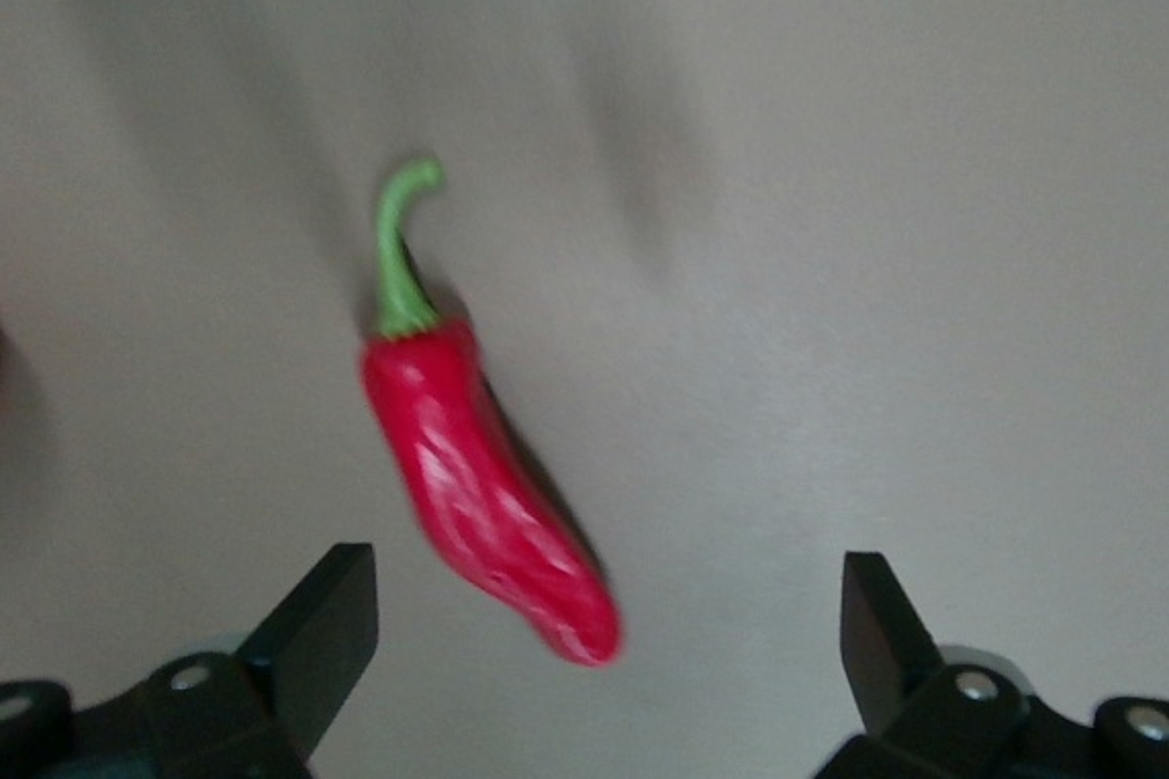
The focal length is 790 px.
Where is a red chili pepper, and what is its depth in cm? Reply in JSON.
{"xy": [487, 522], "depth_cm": 22.5}
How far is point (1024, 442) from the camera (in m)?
0.278
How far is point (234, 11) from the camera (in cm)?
21.9
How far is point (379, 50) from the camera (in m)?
0.225
